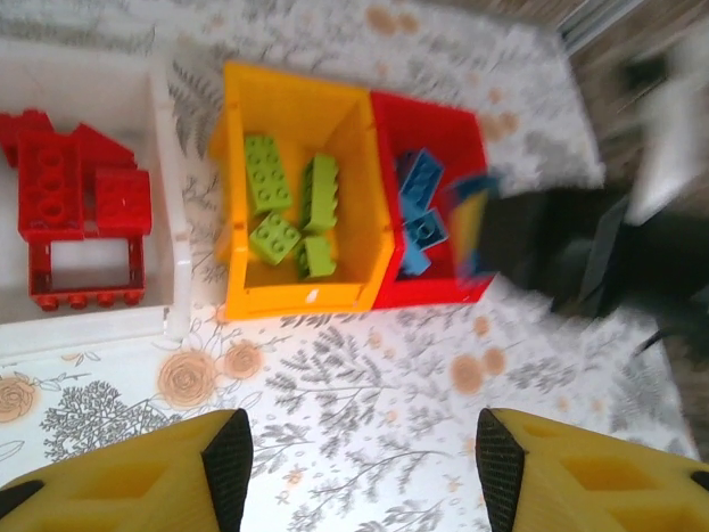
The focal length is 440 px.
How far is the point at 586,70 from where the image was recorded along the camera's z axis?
0.73m

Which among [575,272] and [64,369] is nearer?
[575,272]

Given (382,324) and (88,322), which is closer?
(88,322)

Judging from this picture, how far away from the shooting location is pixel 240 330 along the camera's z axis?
0.35 meters

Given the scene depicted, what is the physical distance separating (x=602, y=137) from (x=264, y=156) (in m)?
0.60

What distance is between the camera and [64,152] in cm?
27.5

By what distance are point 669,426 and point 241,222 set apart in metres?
0.60

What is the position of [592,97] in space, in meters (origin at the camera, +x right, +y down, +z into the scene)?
(0.391, -0.277, 0.722)

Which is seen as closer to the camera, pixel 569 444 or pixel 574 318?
pixel 569 444

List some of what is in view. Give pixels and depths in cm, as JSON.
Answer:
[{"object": "blurred blue brick", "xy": [476, 187], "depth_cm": 23.6}, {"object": "flowered table", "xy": [364, 369], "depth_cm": 39.0}, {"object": "red bin", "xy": [427, 106], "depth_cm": 39.6}, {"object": "white bin", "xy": [176, 312], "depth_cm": 28.7}, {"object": "orange-yellow bin", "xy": [302, 299], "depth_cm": 33.7}]

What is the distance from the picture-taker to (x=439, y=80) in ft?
1.74

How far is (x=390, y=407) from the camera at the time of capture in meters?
0.39

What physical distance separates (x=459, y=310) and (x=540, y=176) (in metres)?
0.24

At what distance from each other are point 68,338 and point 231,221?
0.12 metres

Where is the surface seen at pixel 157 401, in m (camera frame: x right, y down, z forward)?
(-0.139, 0.095, 0.310)

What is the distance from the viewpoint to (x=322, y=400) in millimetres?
365

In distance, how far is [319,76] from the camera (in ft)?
1.47

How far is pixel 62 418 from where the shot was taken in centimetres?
28.3
